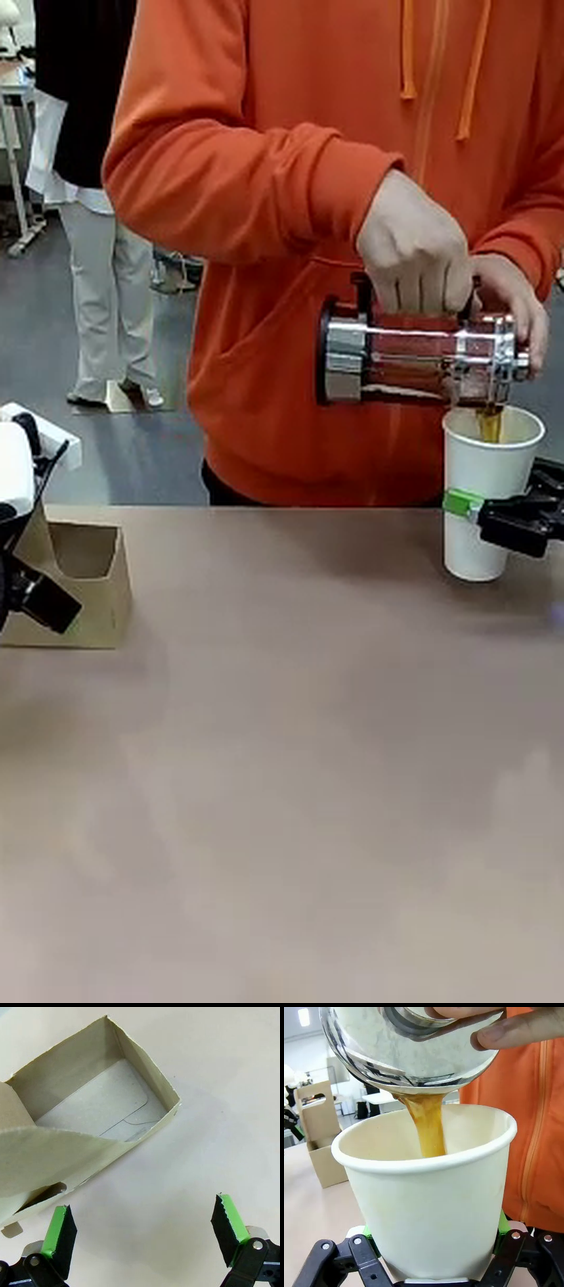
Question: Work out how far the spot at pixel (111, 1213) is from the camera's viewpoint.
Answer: 23.9cm

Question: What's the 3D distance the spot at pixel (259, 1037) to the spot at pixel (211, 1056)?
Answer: 6.7cm

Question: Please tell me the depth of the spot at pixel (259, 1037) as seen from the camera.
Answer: 23.4cm

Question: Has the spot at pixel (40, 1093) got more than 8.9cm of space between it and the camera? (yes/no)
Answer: yes

